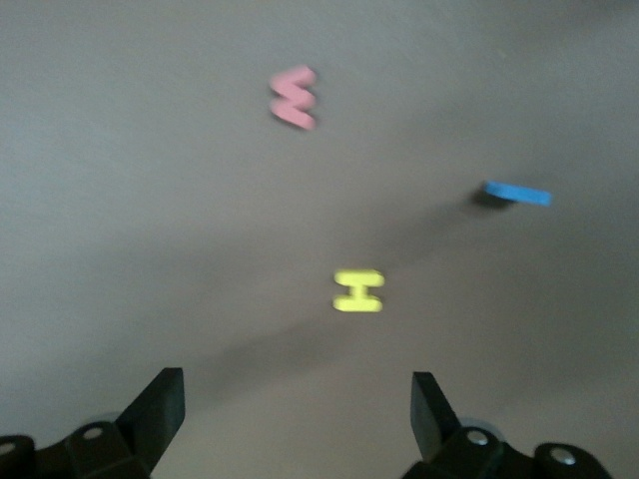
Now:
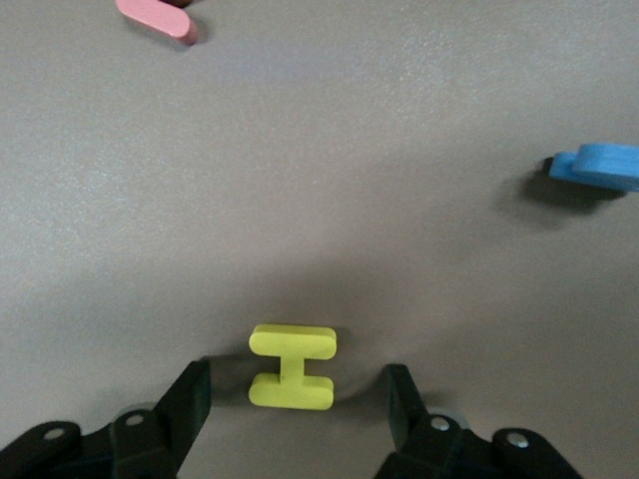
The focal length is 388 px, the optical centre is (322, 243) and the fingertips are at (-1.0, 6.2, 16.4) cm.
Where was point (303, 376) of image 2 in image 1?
[364, 295]
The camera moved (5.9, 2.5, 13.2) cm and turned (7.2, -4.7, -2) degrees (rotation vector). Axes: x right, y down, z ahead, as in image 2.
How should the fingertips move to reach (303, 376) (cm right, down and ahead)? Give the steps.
In image 1: (364, 295)
Lens distortion: small
Without the rotation = (364, 295) rotated by (-7.2, 4.7, 2) degrees = (395, 349)
Disparity in x = 395 − 303 = 92 px
Pixels from centre = 395 − 322 = 73 px
Depth = (focal length × move right − pixels from centre × move ahead) ÷ disparity = (388 × 5.9 − 73 × 13.2) ÷ 92 = (2289.2 − 963.6) ÷ 92 = 1325.6 ÷ 92 = 14.4 cm
Right of the camera = (x − centre x) × depth ÷ focal length = (303 − 322) × 14.4 ÷ 388 = -0.7 cm
Down from the camera = (y − centre y) × depth ÷ focal length = (376 − 243) × 14.4 ÷ 388 = 4.9 cm
Offset = (right, down, depth) − fingertips = (-0.7, 4.9, 14.4) − (-1.0, 6.2, 16.4) = (0.3, -1.3, -2.0) cm
Between the fingers? maybe
